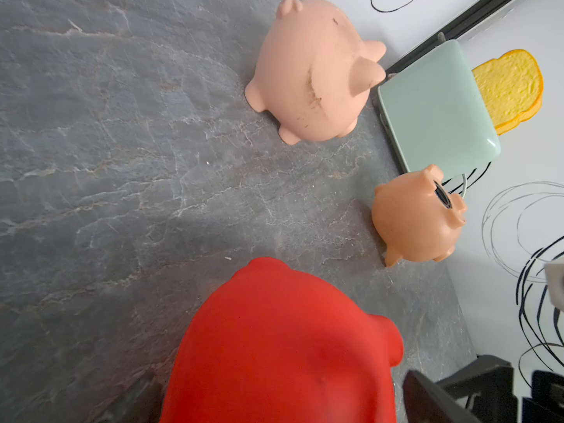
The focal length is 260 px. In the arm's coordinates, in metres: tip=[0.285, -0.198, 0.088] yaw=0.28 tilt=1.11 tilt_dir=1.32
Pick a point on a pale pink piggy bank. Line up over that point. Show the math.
Pale pink piggy bank: pixel (318, 71)
Going straight down, the gripper lands at: (281, 376)
Gap right in the picture ≈ 0.054 m
Gap up in the picture ≈ 0.208 m
Picture right, in the arm's axes = (cos(yaw), sin(yaw)) = (cos(0.28), sin(0.28)) = (0.961, 0.276)
Picture up, in the arm's axes = (-sin(yaw), cos(yaw)) = (-0.276, 0.961)
Move = gap right × picture right + gap up × picture up = 0.054 × (0.961, 0.276) + 0.208 × (-0.276, 0.961) = (-0.006, 0.215) m
Goal = tip + move = (0.285, -0.198) + (-0.006, 0.215) = (0.279, 0.017) m
Distance to move = √((-0.006)² + 0.215²) = 0.215 m
Lined up before moving (within 0.02 m)? 0.215 ≥ 0.02, so no
